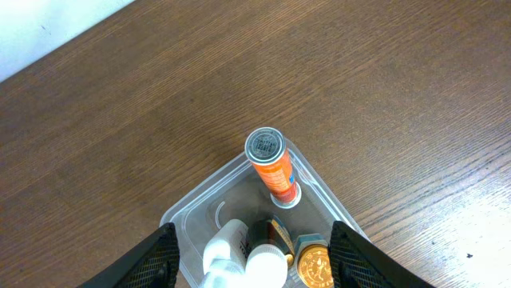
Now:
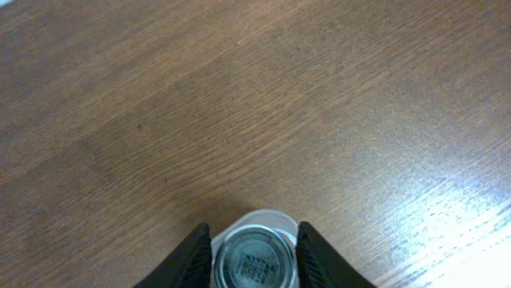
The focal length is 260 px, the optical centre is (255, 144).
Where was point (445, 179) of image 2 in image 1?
[421, 139]
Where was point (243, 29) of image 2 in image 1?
[265, 29]
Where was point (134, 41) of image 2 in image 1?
[188, 40]
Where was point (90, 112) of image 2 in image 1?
[158, 90]
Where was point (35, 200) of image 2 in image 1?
[123, 150]
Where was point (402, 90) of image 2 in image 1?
[387, 72]
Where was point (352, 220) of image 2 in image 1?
[345, 168]
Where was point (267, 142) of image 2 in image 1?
[282, 111]
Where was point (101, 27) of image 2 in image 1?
[166, 31]
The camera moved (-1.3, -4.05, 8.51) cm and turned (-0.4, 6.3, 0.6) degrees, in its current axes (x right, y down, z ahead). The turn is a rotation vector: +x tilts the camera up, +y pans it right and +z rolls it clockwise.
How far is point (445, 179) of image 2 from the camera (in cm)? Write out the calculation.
In image 1: (421, 139)
Lens distortion: small
Corrected for the turn = (421, 139) rotated by (0.4, -6.3, -0.6) degrees = (383, 136)
Shift in x = 383 - 445 = -62 px
Pixels from centre = 383 - 255 = 128 px
Depth = (focal length × move right - pixels from centre × move ahead) / shift = (260 × (-1.3) - 128 × 8.51) / (-62) = (-338 - 1089.28) / (-62) = -1427.28 / (-62) = 23.0 cm
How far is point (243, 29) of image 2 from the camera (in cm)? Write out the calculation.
In image 1: (265, 29)
Lens distortion: small
Corrected for the turn = (265, 29) rotated by (0.4, -6.3, -0.6) degrees = (235, 27)
Shift in x = 235 - 243 = -8 px, too small to triangulate
Depth by eye ≈ 23.9 cm
